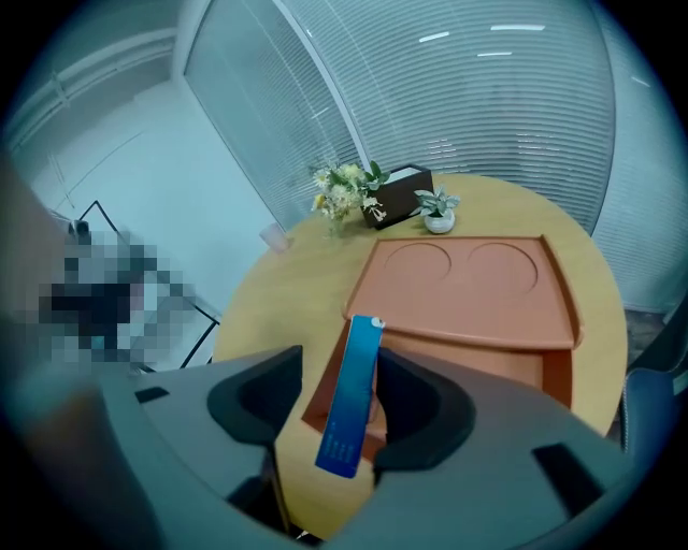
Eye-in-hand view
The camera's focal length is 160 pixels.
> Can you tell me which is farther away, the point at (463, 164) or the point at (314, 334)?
point at (463, 164)
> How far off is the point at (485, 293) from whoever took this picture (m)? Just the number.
0.132
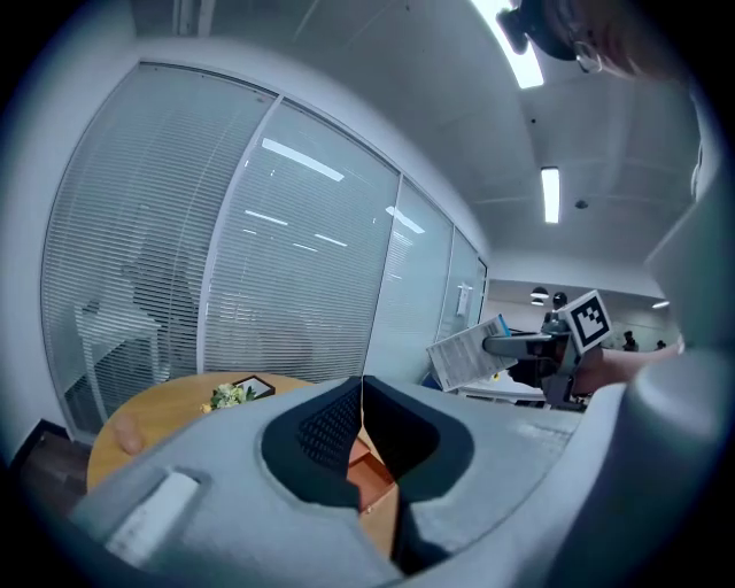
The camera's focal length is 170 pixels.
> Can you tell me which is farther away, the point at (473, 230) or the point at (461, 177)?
point at (473, 230)
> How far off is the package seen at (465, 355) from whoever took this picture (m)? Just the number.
0.238
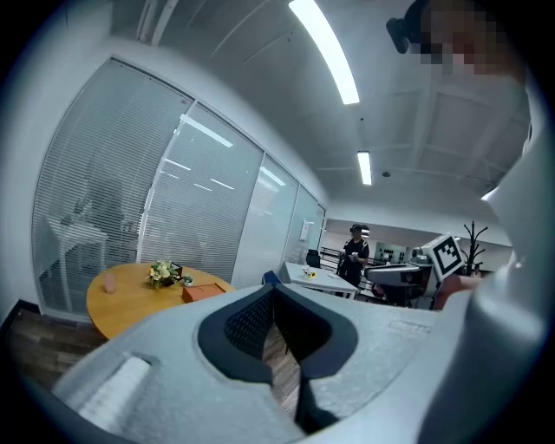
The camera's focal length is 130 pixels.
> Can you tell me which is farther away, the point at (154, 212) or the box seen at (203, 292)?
point at (154, 212)
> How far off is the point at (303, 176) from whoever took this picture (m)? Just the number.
2.722
